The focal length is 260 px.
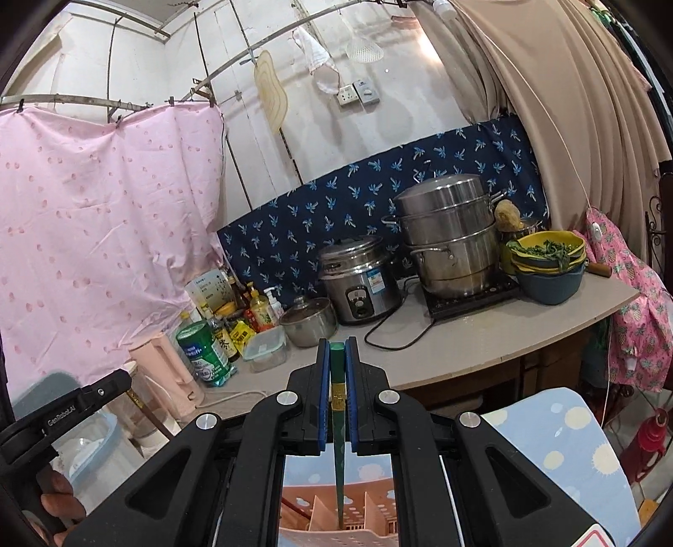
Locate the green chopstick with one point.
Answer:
(337,442)

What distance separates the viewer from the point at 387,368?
1.946 feet

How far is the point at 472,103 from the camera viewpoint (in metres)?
0.800

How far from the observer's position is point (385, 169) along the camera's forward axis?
92.4 cm

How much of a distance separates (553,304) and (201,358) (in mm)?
1043

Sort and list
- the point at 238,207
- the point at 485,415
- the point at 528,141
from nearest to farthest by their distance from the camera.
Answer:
the point at 485,415
the point at 528,141
the point at 238,207

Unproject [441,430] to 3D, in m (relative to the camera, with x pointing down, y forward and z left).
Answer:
(0.044, 0.064, -0.030)

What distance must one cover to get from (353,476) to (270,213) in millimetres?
1009

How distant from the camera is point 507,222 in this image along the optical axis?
0.679 m

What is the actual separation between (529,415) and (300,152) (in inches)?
48.01

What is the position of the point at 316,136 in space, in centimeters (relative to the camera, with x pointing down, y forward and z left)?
(-65.4, 103.5, 9.8)

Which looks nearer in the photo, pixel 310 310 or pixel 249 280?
pixel 310 310

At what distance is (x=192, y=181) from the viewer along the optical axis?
3.162 ft

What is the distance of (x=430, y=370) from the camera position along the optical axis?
0.524 metres

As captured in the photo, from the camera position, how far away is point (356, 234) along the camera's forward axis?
1.035 m

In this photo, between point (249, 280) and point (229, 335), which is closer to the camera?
point (229, 335)

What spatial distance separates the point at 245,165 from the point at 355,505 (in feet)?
4.349

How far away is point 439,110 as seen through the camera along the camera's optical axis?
0.900 m
